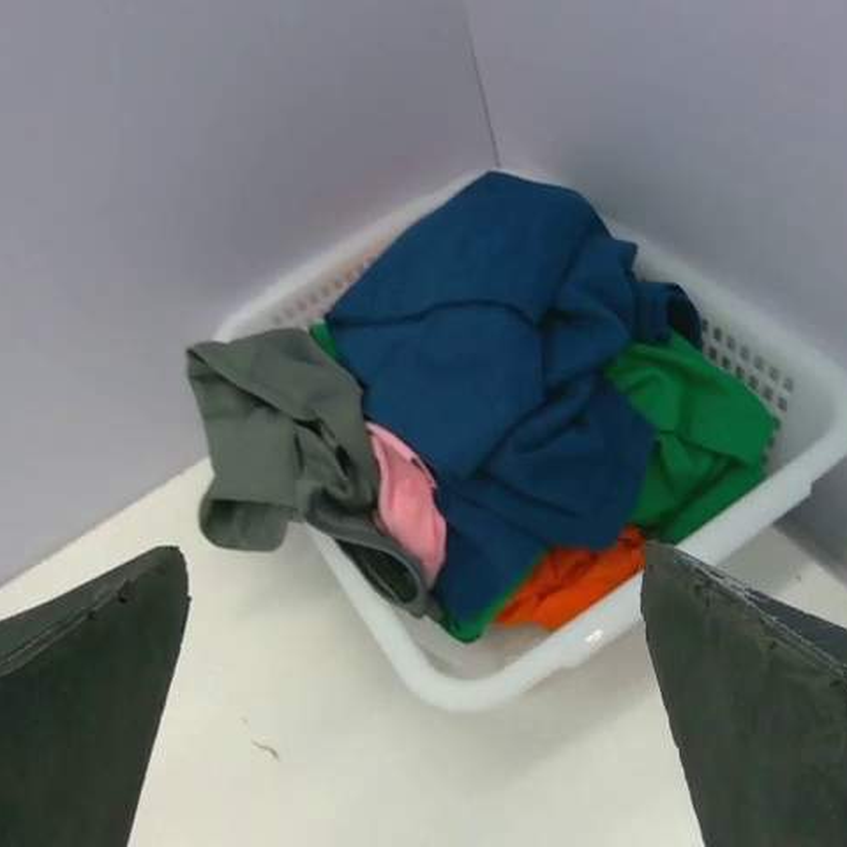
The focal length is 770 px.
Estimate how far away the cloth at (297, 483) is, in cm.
44.8
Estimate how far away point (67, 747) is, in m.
0.097
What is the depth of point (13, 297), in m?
0.471
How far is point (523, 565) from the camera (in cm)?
39.5
